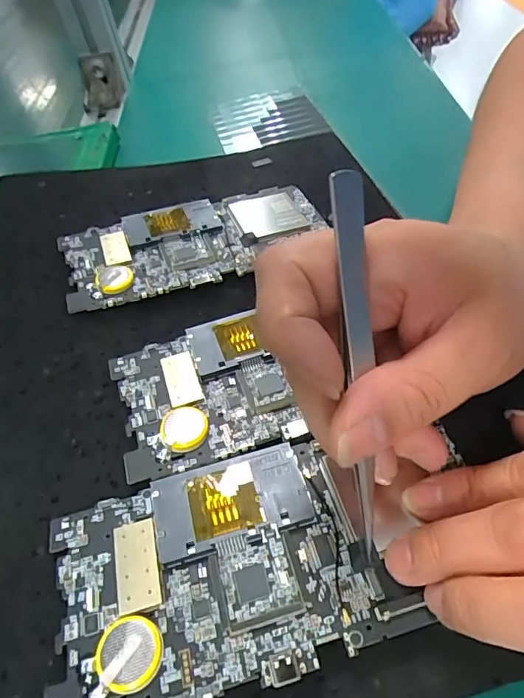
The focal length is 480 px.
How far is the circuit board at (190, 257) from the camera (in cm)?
28.2
